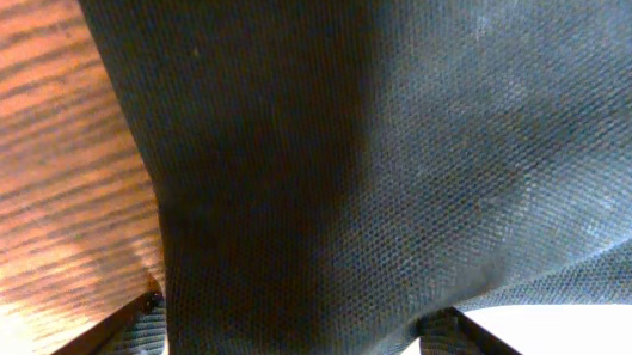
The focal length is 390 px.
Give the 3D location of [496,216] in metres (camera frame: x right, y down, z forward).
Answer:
(0.034, 0.007, 0.075)

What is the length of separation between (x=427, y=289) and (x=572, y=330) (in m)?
0.08

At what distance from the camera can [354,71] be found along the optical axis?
0.220 feet

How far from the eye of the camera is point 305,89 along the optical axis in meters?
0.07

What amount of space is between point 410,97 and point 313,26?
0.069ft

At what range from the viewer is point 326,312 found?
0.08m

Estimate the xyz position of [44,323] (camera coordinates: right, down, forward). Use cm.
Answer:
(-6.6, 3.6, 9.1)

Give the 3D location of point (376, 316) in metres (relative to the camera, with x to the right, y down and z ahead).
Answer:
(0.012, 0.028, 0.078)

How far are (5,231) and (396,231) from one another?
80 millimetres

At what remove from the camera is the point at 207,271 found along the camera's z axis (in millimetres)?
78

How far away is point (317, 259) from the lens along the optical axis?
76mm

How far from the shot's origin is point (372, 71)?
0.220ft

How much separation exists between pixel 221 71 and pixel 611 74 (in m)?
0.07

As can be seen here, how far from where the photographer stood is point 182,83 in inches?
2.60

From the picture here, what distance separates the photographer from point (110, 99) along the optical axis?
0.07 metres

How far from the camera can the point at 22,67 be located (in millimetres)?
62

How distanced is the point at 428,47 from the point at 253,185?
0.132ft
